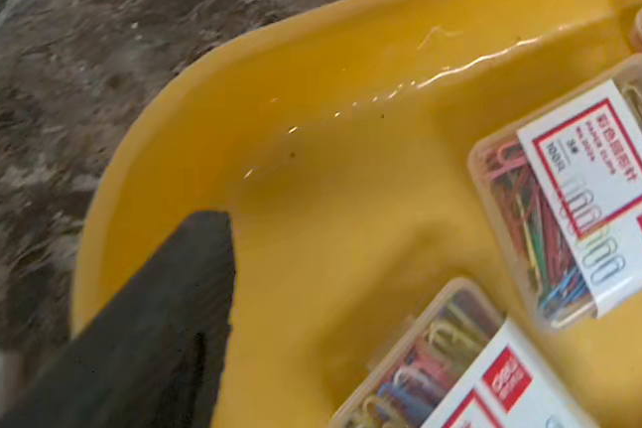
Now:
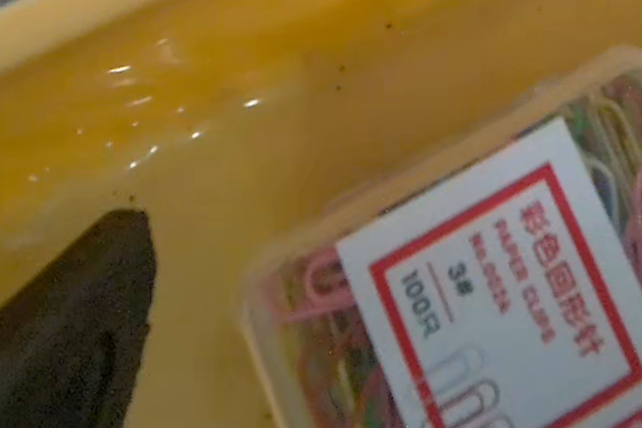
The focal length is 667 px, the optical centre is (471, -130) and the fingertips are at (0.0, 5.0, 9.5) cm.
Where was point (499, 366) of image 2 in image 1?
[592, 184]
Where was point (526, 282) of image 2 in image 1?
[601, 148]
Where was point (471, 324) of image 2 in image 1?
[579, 166]
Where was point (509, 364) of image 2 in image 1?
[597, 184]
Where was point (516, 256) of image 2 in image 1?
[596, 137]
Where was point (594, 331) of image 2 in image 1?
[633, 170]
